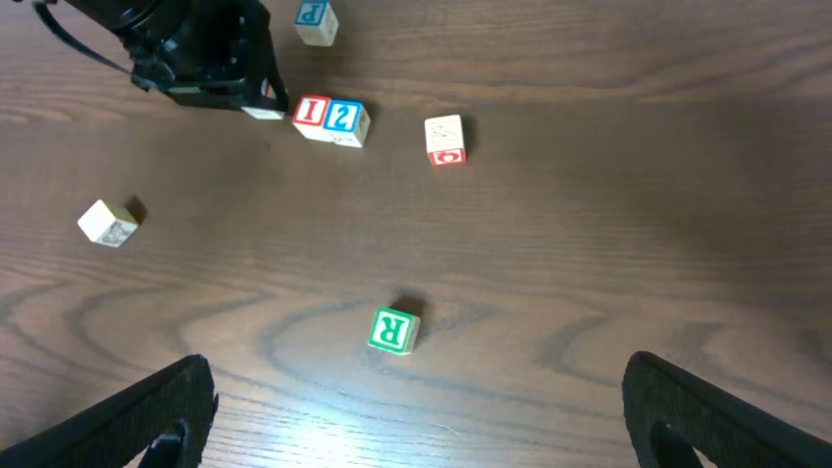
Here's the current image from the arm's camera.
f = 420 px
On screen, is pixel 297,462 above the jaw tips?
no
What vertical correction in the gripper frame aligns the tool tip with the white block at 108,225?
down: 0.085 m
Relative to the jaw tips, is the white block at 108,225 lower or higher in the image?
higher
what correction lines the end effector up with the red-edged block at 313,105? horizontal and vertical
left: 0.090 m; up: 0.018 m
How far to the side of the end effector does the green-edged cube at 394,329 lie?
left: 0.014 m
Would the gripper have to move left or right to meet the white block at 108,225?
left
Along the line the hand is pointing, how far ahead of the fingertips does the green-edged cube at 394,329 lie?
0.183 m
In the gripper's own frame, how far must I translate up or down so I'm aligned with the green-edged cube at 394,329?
down: 0.124 m
